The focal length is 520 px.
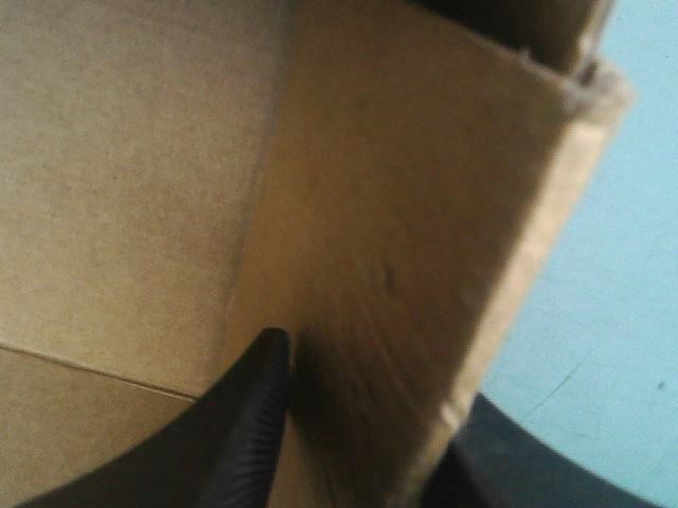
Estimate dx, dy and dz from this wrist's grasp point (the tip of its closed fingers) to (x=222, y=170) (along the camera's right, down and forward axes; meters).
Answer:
(-0.044, -0.054, 0.072)

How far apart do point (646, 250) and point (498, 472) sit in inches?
6.62

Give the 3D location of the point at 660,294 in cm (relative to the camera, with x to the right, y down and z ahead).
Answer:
(12.5, 2.5, 20.4)

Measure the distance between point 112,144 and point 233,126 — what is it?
4.5 cm

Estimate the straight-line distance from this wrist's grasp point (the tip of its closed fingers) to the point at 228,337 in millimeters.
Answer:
89

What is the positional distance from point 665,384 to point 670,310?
30 mm

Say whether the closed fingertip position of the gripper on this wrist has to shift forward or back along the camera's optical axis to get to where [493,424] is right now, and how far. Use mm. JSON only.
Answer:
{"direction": "back", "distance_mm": 41}

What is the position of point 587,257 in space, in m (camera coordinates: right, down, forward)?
(0.096, 0.011, 0.204)

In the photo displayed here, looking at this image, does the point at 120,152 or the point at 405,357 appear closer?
the point at 405,357

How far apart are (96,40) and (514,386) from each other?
0.674 ft

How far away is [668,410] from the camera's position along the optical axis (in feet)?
0.688

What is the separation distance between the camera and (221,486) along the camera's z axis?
6.3cm

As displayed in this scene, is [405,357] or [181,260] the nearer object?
[405,357]

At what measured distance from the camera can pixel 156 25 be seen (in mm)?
187

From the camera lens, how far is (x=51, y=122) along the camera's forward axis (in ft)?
0.633

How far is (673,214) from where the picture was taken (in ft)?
0.656

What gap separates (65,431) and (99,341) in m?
0.038

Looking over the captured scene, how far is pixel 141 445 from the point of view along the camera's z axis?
0.073 metres

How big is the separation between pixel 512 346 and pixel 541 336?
0.040 feet

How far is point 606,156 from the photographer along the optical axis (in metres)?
0.199

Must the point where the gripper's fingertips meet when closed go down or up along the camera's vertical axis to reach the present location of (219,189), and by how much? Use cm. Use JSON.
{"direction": "up", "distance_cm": 4.7}

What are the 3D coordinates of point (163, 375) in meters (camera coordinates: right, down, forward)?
(-0.068, 0.057, 0.205)

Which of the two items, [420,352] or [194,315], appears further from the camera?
[194,315]

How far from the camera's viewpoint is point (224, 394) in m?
0.088

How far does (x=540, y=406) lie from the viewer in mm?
212
